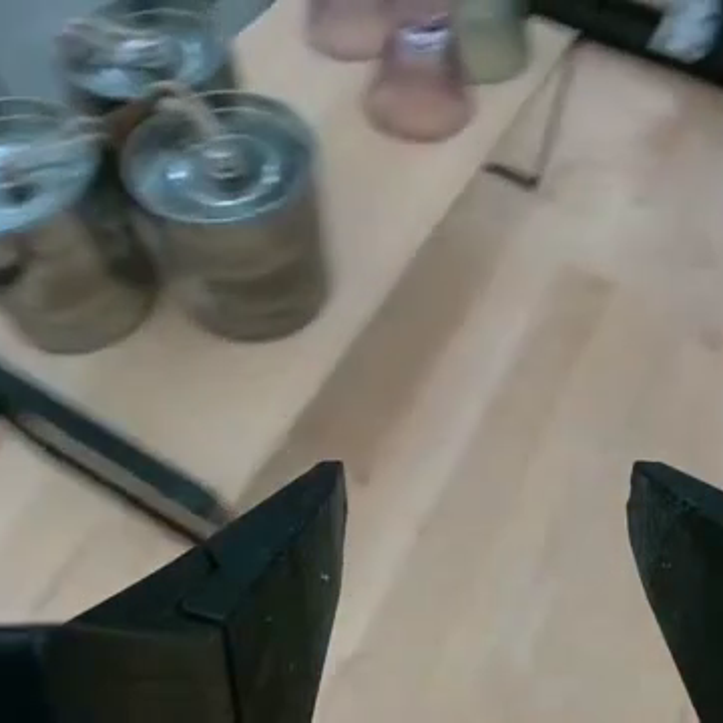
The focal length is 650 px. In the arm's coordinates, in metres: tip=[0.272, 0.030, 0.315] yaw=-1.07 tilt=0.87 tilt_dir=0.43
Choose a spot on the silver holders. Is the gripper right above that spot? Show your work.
Silver holders: pixel (207, 201)
Spot straight below the gripper: (395, 665)
Gap right in the picture ≈ -0.087 m
Gap up in the picture ≈ 0.148 m
Picture right, in the arm's axes = (cos(yaw), sin(yaw)) = (cos(-1.07), sin(-1.07)) = (0.480, -0.877)
Picture up, in the arm's axes = (-sin(yaw), cos(yaw)) = (0.877, 0.480)
Move = gap right * picture right + gap up * picture up = -0.087 * (0.480, -0.877) + 0.148 * (0.877, 0.480) = (0.088, 0.147) m
Target = tip + move = (0.272, 0.030) + (0.088, 0.147) = (0.360, 0.177) m
Distance to move = sqrt(0.088^2 + 0.147^2) = 0.171 m
Lined up (within 0.02 m)? 0.171 >= 0.02, so no
